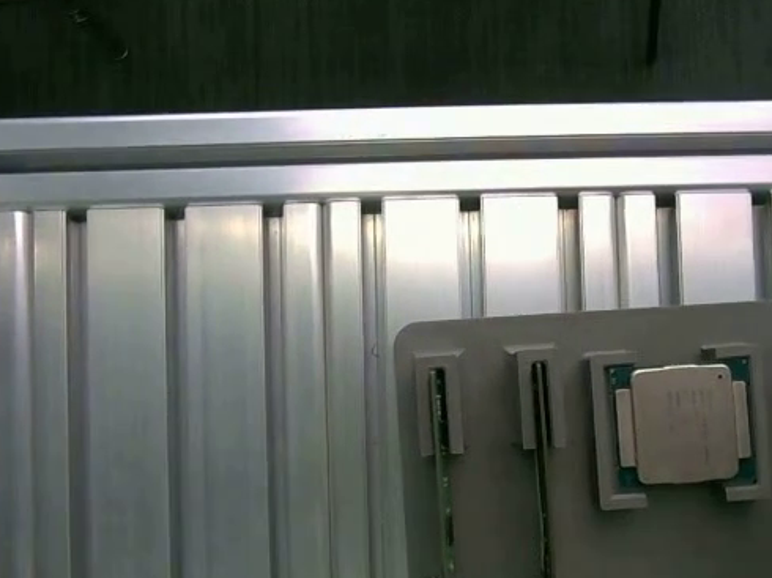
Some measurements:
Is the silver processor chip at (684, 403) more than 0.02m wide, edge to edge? yes
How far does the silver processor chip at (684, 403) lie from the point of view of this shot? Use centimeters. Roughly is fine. approximately 23cm
